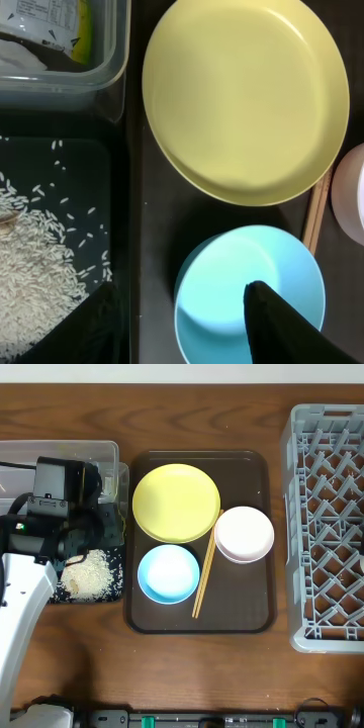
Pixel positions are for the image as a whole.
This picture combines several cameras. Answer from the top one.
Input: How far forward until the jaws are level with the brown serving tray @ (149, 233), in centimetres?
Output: 14.7 centimetres in the pointing direction.
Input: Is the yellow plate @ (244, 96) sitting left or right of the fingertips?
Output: Pretty sure it's right.
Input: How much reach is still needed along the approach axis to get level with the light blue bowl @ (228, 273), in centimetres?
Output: 14.5 centimetres forward.
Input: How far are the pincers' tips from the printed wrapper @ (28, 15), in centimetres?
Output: 22.2 centimetres away.
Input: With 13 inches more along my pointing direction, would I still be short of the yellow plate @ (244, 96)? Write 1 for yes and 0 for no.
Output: 0
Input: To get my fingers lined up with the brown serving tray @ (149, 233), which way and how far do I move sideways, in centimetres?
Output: I'd say 2.4 centimetres to the left.
